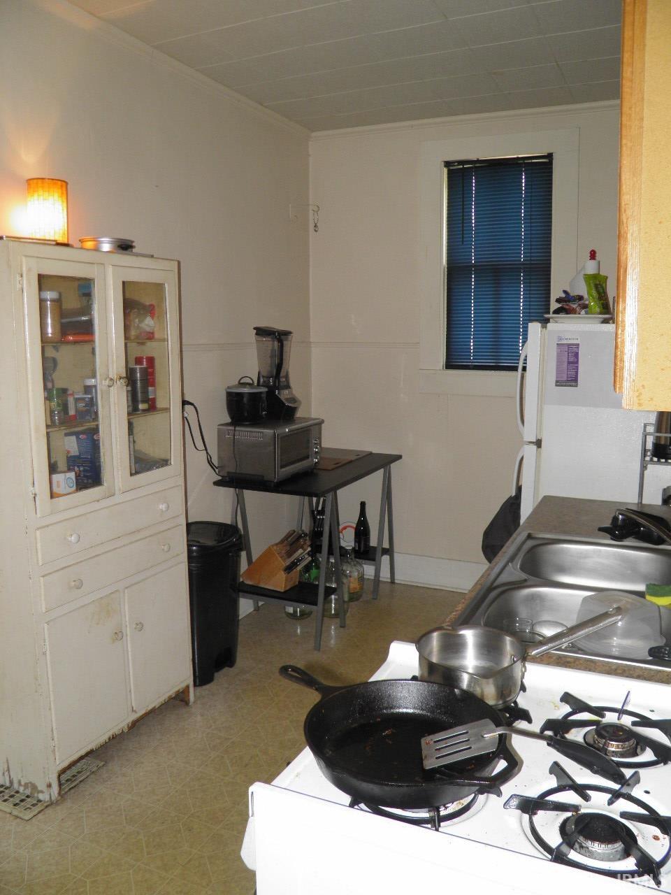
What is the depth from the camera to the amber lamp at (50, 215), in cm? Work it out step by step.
Opposite edges: (46, 177), (48, 241)
Actual size parallel to the image plane ~ 20.0 cm
Apparent size = sqrt((48 - 46)**2 + (241 - 177)**2) = 64 px
Focal length ~ 720 px
Distance = focal length * actual size / apparent size = 720 * 20.0 / 64 = 225.0 cm
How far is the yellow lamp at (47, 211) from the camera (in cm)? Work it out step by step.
Opposite edges: (46, 177), (48, 241)
Actual size parallel to the image plane ~ 19.8 cm
Apparent size = sqrt((48 - 46)**2 + (241 - 177)**2) = 64 px
Distance = focal length * actual size / apparent size = 720 * 19.8 / 64 = 222.8 cm
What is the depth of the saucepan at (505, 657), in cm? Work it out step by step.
Opposite edges: (417, 641), (623, 618)
Actual size parallel to the image plane ~ 33.9 cm
Apparent size = sqrt((623 - 417)**2 + (641 - 618)**2) = 207 px
Distance = focal length * actual size / apparent size = 720 * 33.9 / 207 = 117.9 cm
